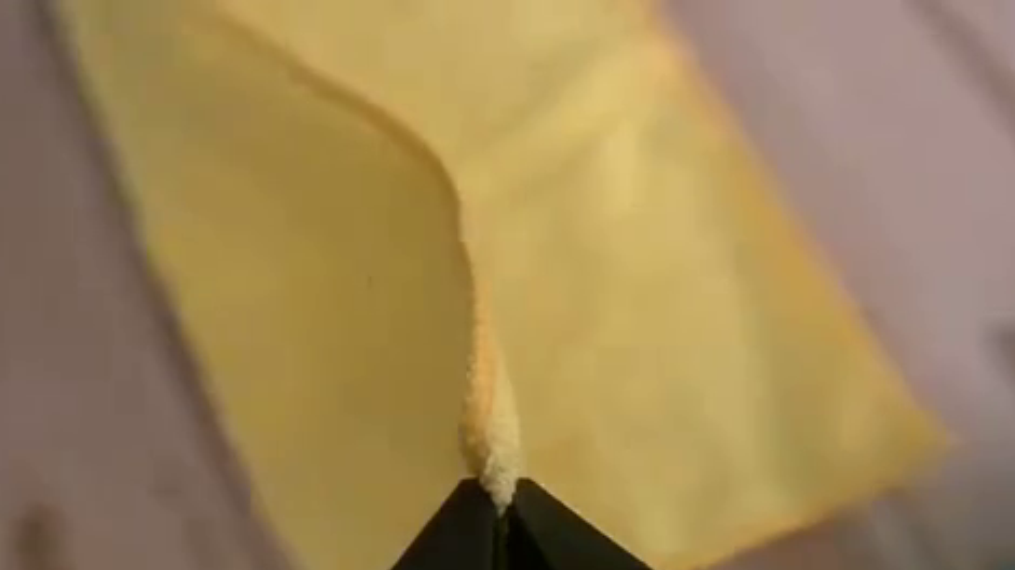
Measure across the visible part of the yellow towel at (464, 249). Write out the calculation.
True span ≈ 19.1 cm
Opposite edges: (202, 364), (734, 131)
Apparent span = √((734 - 202)² + (364 - 131)²) = 581 px
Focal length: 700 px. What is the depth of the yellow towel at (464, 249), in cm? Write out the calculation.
Depth = focal length × true span / apparent span = 700 × 19.1 / 581 = 23.0 cm
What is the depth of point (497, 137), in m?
0.24
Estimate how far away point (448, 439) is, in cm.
21.8
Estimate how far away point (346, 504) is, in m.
0.22
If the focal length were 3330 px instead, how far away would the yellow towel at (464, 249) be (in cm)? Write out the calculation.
Depth = focal length × true span / apparent span = 3330 × 19.1 / 581 = 109.5 cm
